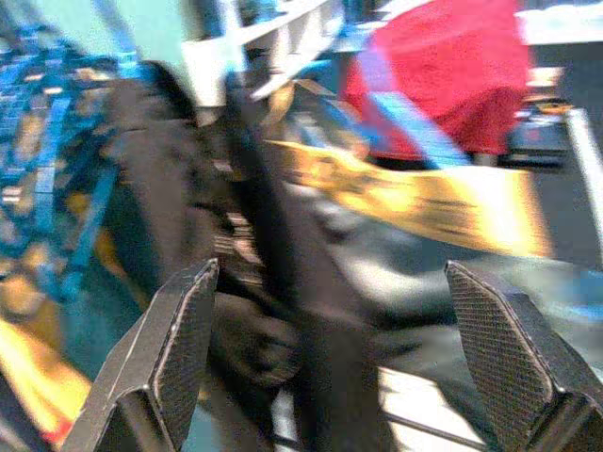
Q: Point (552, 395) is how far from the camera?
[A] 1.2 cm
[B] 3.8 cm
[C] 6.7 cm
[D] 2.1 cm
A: [C]
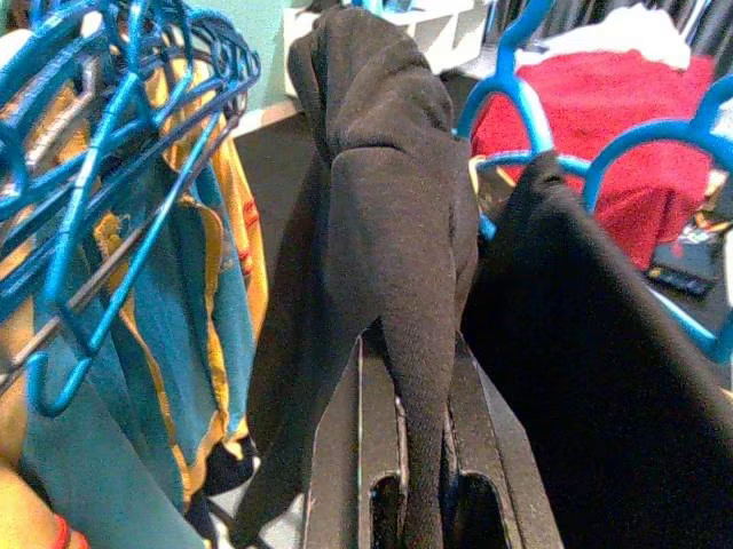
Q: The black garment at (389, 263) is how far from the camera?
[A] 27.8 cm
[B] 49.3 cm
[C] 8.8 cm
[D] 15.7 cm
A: [C]
